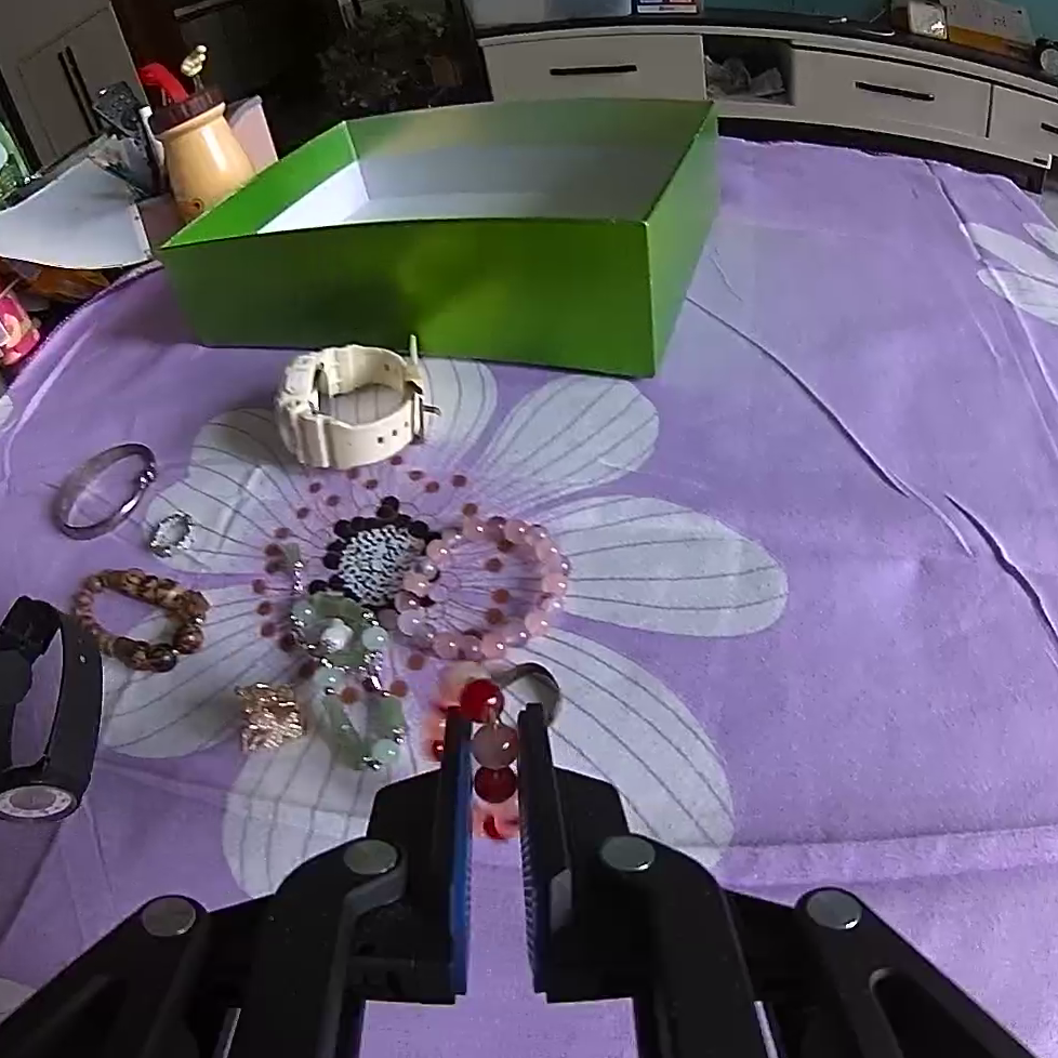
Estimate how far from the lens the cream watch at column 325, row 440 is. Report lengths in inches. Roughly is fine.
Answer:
10
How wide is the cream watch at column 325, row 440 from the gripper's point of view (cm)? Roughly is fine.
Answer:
6
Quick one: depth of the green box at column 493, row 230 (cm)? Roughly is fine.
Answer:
24
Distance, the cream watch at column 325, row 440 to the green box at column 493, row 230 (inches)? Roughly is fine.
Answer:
4
